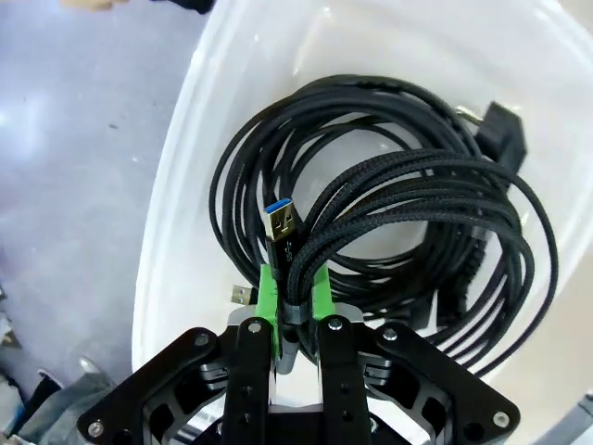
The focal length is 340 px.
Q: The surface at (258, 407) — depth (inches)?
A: 3.1
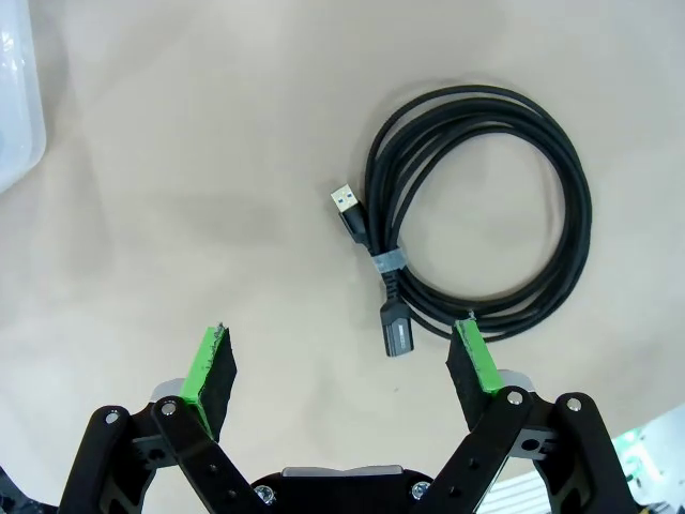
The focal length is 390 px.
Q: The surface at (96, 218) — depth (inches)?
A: 9.1
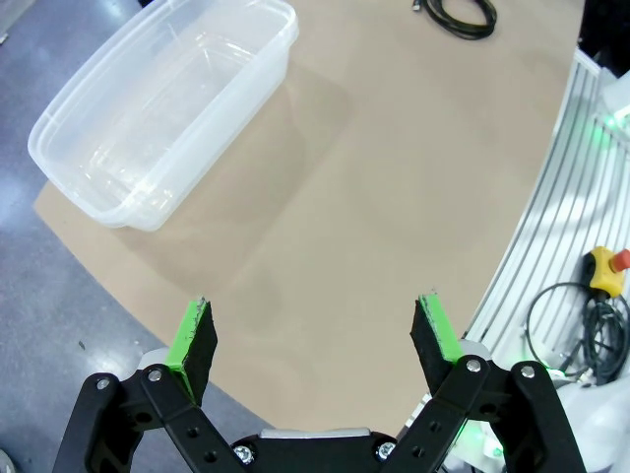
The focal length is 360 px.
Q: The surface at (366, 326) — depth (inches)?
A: 15.6
